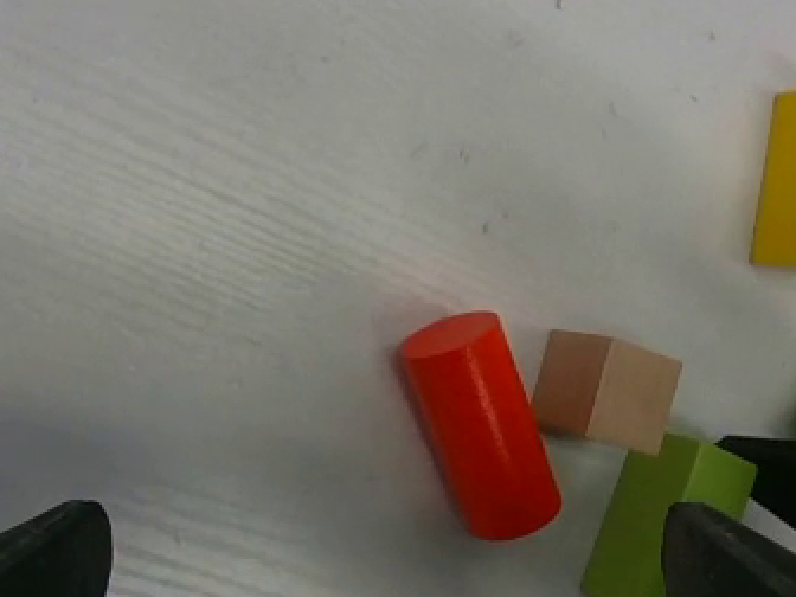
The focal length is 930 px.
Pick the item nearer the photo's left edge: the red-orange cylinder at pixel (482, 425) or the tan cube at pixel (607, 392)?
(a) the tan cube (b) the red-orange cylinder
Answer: b
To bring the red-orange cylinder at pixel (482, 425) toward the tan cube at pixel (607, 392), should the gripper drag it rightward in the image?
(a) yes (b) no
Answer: a
